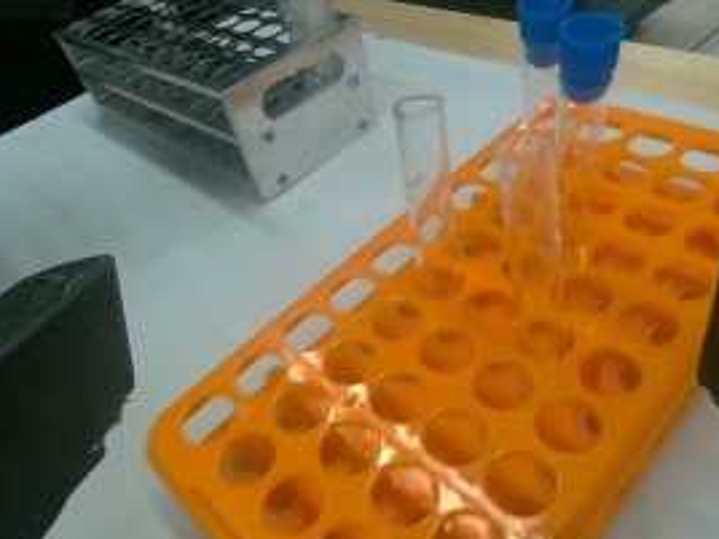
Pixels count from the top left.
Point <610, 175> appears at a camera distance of 0.238 m.
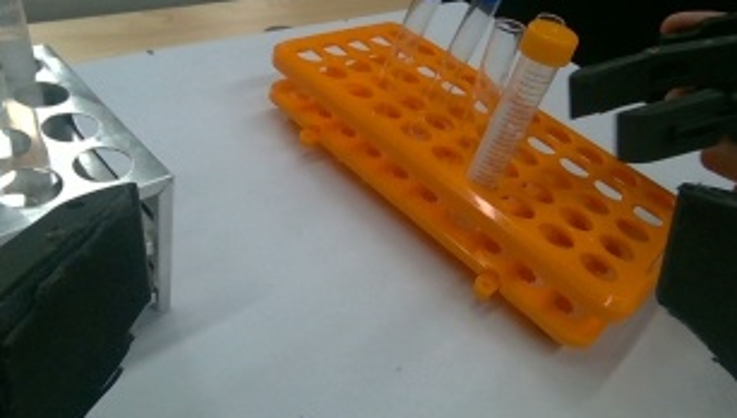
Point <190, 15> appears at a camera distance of 0.473 m.
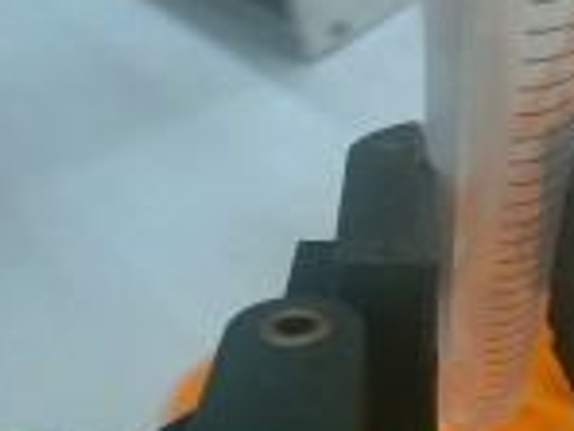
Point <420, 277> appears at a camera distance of 0.071 m.
